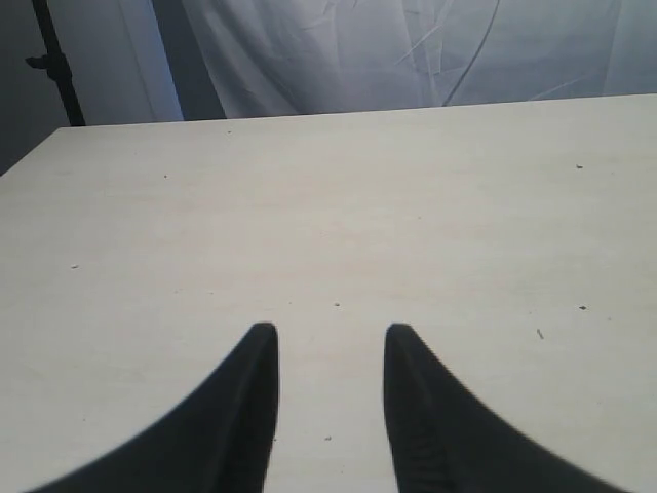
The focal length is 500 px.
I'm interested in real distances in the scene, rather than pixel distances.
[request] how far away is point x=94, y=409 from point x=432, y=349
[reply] Roughly 0.207 m.
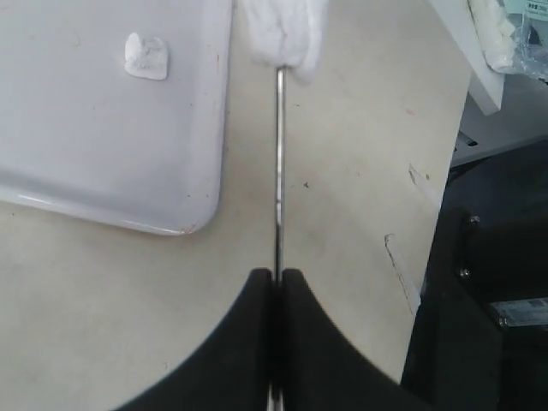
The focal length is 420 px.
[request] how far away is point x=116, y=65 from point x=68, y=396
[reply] Roughly 0.175 m.
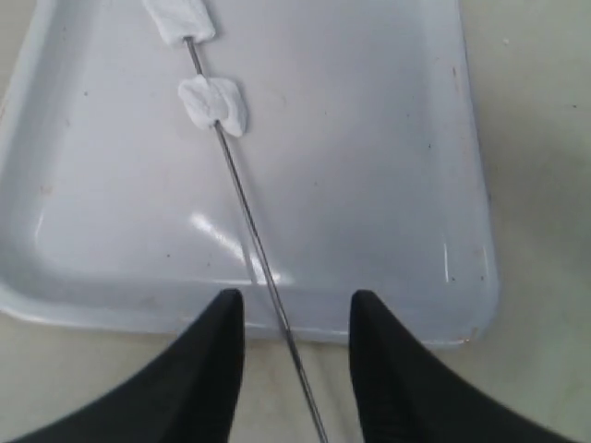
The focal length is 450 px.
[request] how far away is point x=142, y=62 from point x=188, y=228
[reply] Roughly 0.074 m.
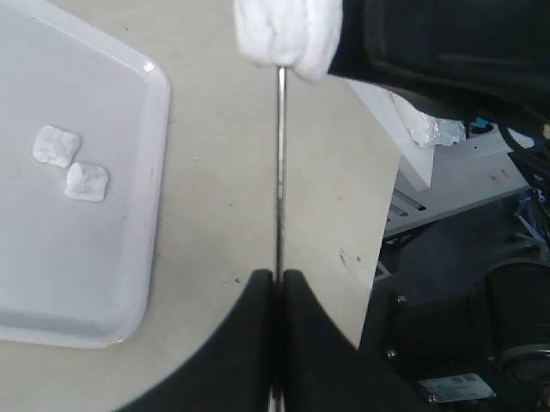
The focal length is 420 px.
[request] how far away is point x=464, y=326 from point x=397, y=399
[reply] Roughly 0.363 m.
